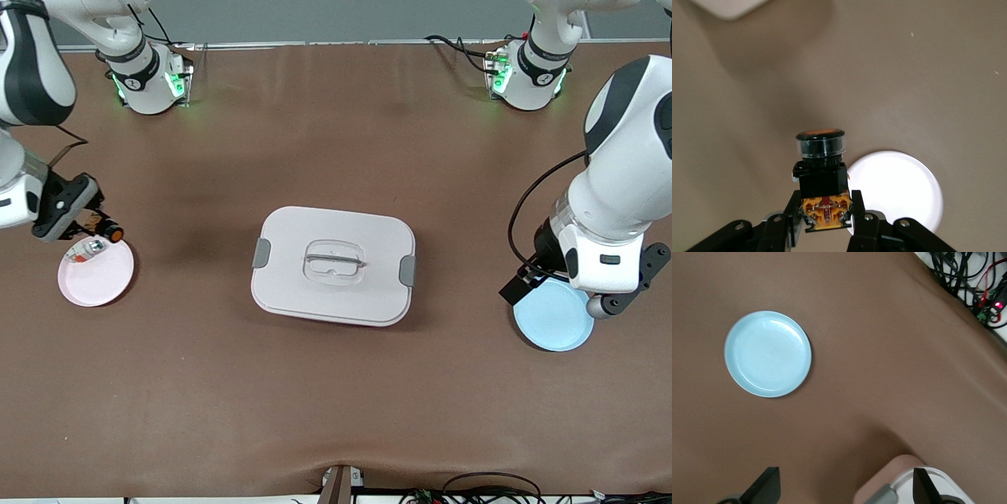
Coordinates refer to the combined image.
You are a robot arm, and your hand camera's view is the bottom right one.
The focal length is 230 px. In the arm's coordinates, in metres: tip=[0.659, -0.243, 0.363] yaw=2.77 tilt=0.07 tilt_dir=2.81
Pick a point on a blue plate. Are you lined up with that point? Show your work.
Blue plate: at (767, 352)
Where the gripper would land: (845, 408)
Error right in the picture: about -0.167 m
Error up in the picture: about 0.130 m
Picture right, in the arm's axes = (cos(yaw), sin(yaw)) = (cos(2.77), sin(2.77)) = (-0.932, 0.363)
Picture up, in the arm's axes = (-sin(yaw), cos(yaw)) = (-0.363, -0.932)
Move = error right * picture right + error up * picture up = -0.167 * (-0.932, 0.363) + 0.130 * (-0.363, -0.932) = (0.108, -0.182) m
New position = tip + move = (0.659, -0.243) + (0.108, -0.182) = (0.767, -0.425) m
Distance to move = sqrt(0.108^2 + (-0.182)^2) = 0.212 m
Lined up (within 0.02 m)? 0.212 >= 0.02, so no
